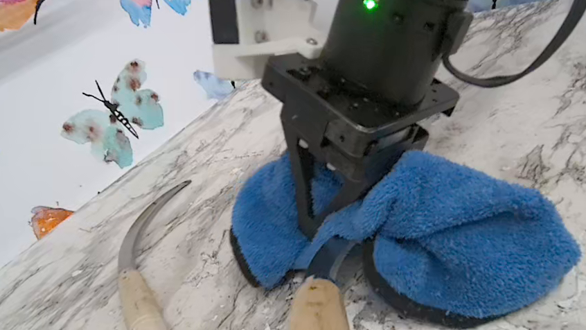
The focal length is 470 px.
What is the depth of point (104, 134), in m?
0.639
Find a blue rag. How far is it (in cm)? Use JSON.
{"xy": [469, 247], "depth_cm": 22.7}
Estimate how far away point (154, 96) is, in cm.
68.6
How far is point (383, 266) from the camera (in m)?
0.242
